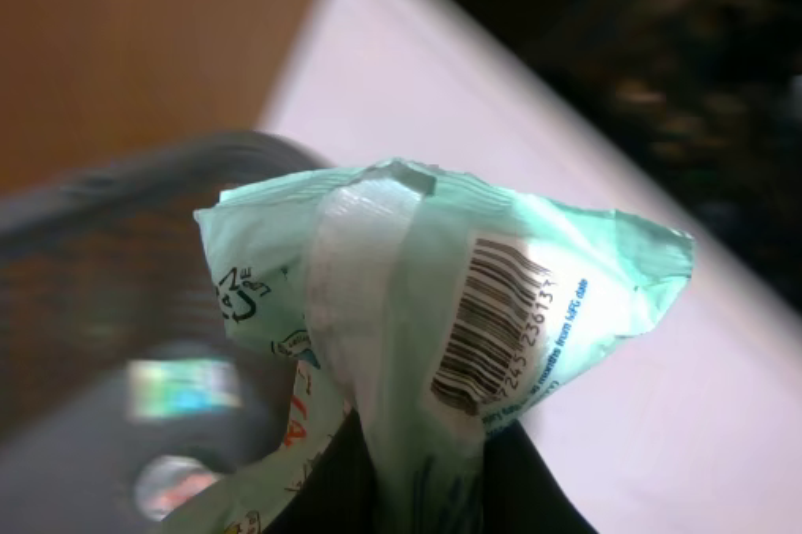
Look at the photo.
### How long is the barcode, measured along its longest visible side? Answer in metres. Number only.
0.026

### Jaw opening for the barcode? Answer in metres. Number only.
0.010

